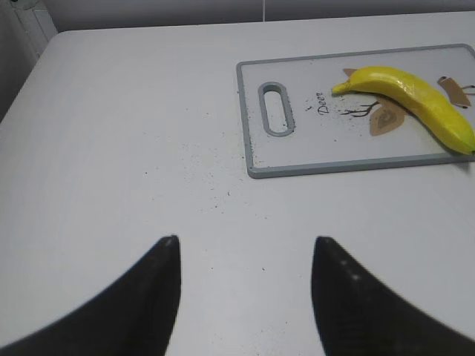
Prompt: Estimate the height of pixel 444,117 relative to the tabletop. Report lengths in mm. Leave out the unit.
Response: 34

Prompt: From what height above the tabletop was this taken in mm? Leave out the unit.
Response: 340

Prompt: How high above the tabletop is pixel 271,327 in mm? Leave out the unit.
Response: 0

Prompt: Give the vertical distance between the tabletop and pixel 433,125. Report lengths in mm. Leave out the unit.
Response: 22

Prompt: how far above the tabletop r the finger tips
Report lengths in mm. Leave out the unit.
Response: 227

